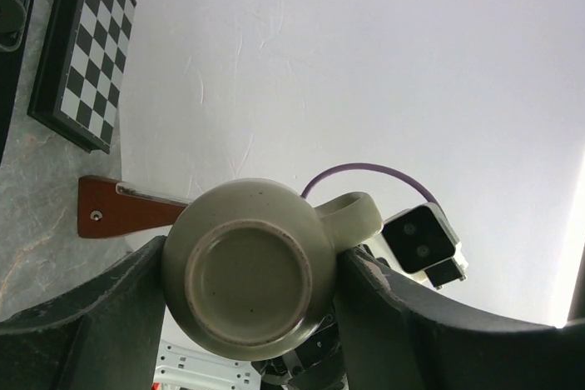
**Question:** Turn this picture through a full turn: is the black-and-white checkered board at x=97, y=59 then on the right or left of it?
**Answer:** Left

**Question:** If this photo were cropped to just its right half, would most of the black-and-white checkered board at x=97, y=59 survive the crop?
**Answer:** No

